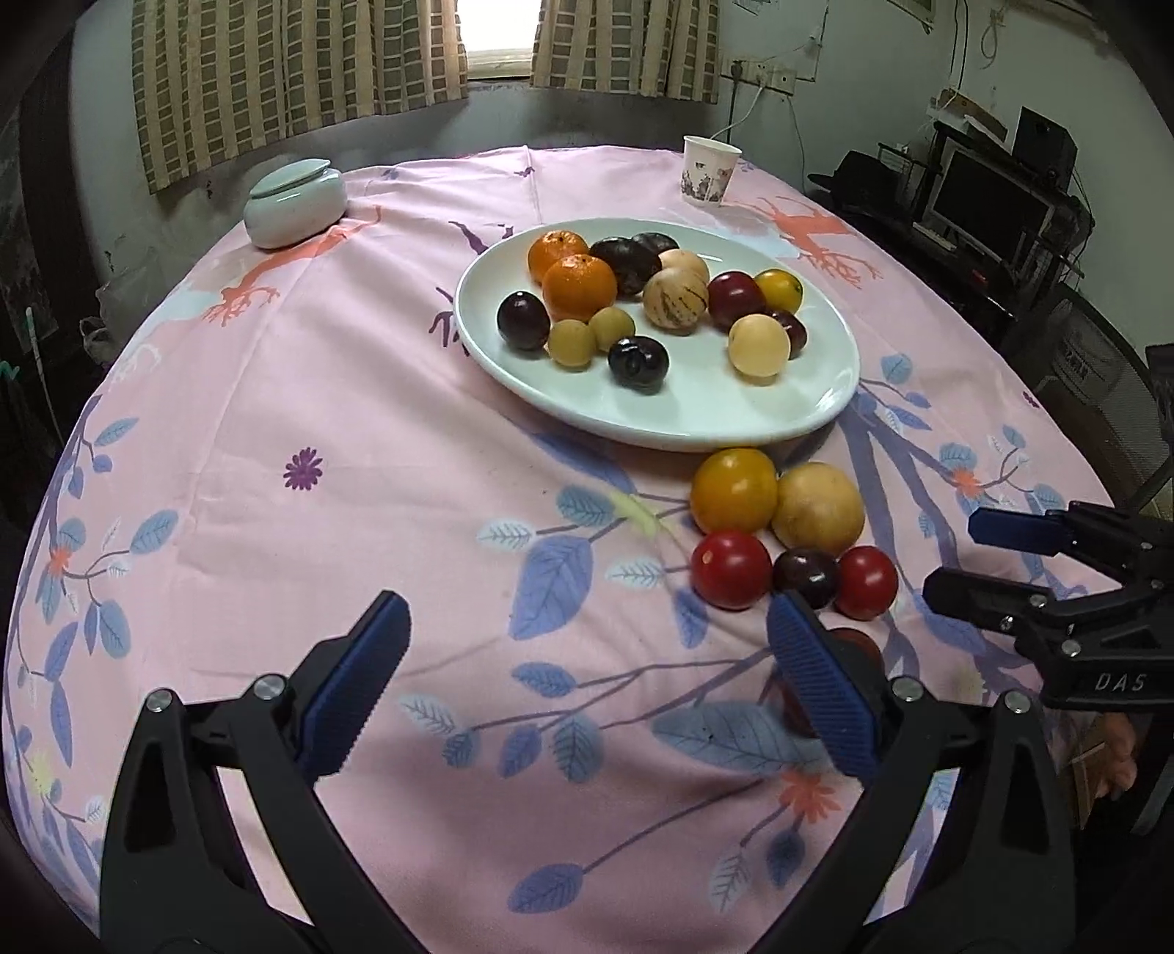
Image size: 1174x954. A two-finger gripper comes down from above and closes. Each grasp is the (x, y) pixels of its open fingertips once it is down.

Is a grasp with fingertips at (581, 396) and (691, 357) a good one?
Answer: Yes

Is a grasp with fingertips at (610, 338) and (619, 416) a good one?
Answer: No

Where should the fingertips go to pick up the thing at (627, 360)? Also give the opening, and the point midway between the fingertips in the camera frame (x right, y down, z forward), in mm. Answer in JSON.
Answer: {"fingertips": [[589, 403], [679, 347]], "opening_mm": 74, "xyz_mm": [28, -51, 240]}

